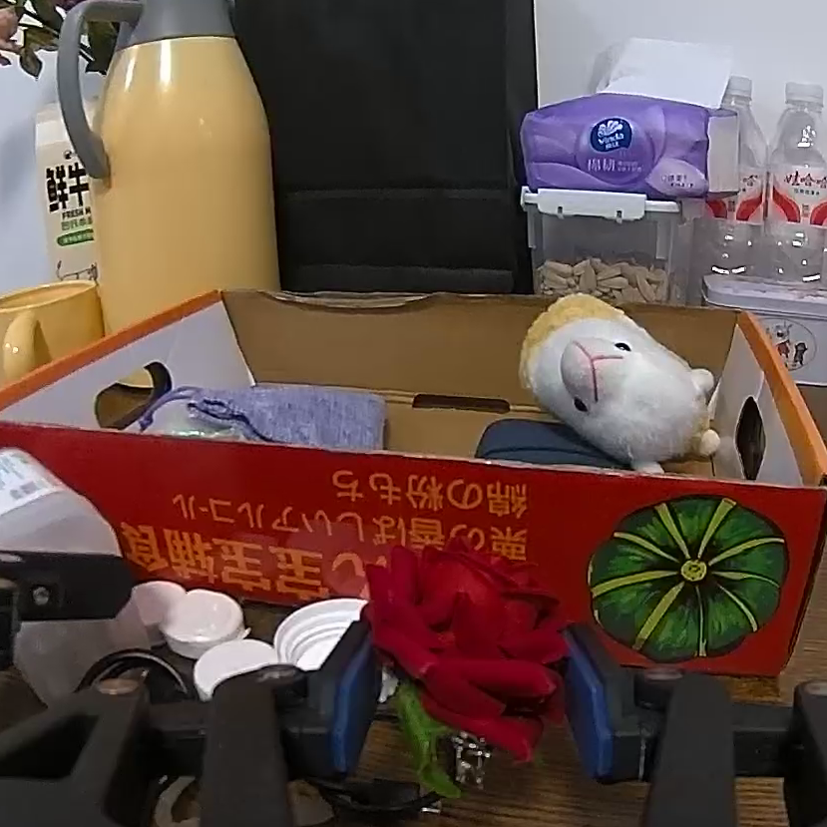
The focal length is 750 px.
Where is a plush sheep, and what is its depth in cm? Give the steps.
Pixel: (620, 384)
Opposite edges: (588, 442), (658, 341)
Size in pixels = sqrt((658 - 588)^2 + (442 - 341)^2) = 123 px
Actual size: about 4.9 cm
Distance = focal length * actual size / size in pixels = 750 * 4.9 / 123 = 29.9 cm
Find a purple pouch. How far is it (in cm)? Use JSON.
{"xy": [290, 409], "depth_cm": 32.1}
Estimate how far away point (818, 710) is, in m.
0.082
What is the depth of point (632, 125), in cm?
44.9
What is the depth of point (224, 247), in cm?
47.6
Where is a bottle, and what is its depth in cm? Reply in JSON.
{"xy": [11, 509], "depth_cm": 19.2}
